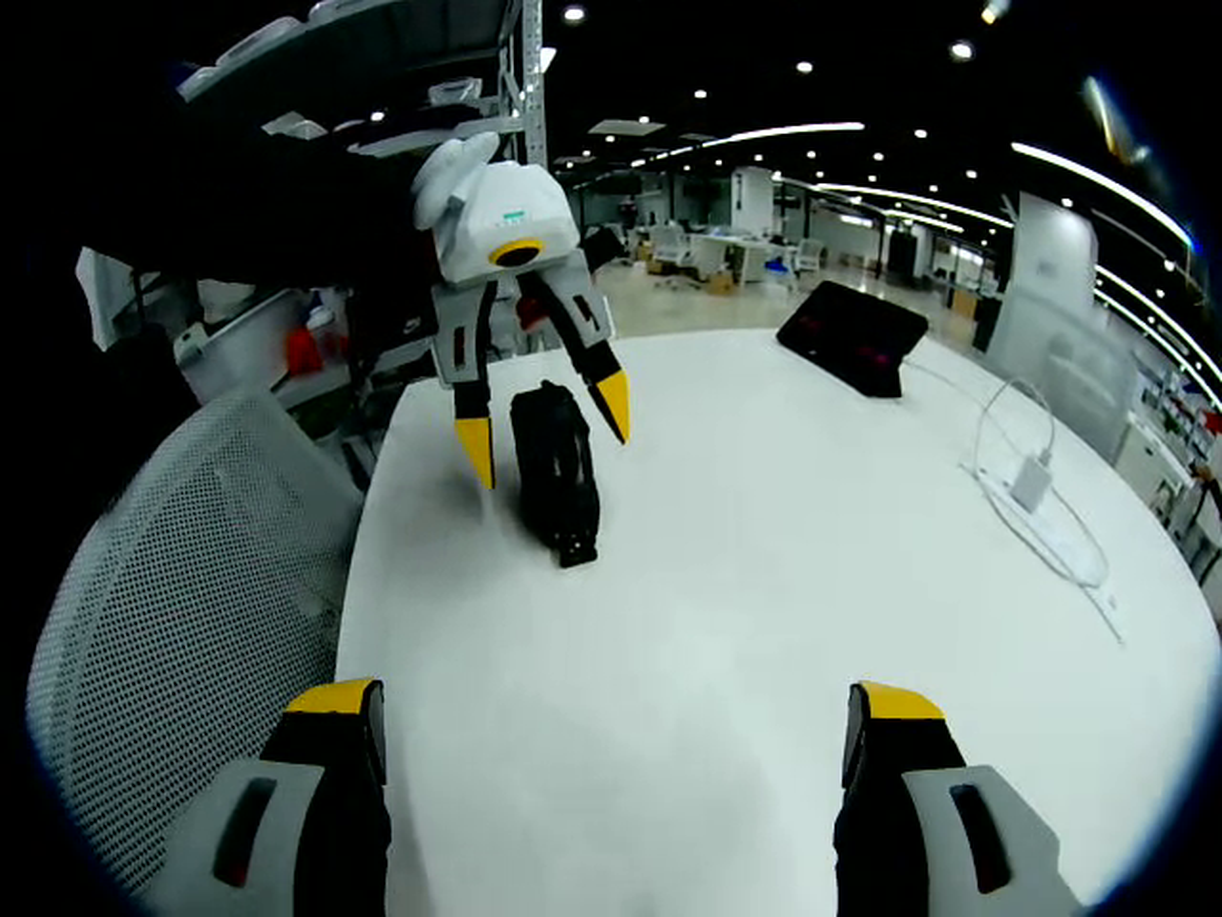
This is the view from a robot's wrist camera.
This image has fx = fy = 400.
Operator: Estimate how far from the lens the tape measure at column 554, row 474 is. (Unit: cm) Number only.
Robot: 24.0
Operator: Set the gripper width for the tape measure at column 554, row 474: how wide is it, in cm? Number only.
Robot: 4.5
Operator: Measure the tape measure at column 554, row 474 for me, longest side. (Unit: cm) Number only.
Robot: 12.6
